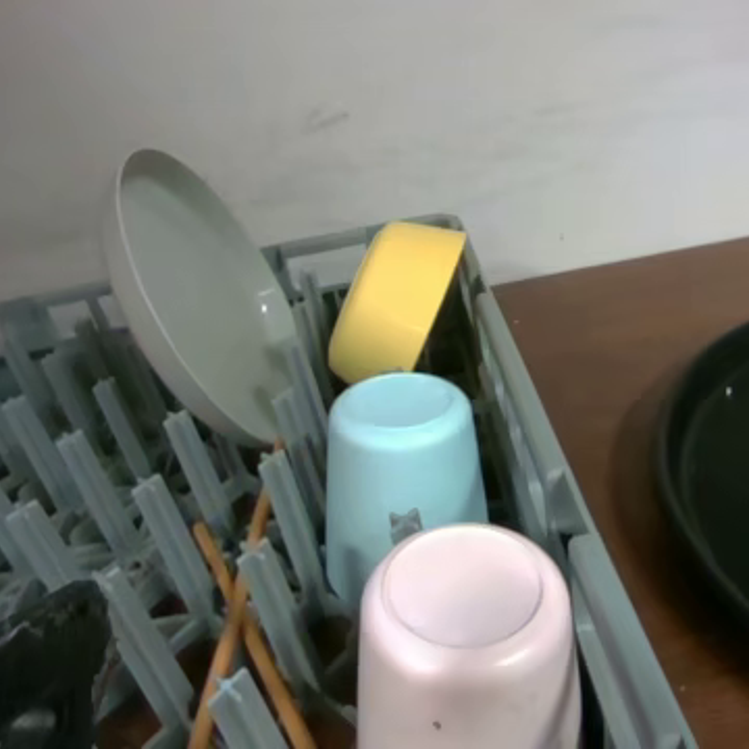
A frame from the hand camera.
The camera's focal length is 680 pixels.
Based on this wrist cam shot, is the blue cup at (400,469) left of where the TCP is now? Yes
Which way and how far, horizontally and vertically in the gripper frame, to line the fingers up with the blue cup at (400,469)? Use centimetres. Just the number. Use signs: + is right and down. (-1.5, 6.8)
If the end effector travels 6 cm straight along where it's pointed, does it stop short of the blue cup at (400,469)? Yes
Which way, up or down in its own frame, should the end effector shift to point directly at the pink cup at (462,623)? down
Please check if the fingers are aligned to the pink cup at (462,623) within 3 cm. No
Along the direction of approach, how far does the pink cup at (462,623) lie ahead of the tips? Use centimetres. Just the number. 5.8
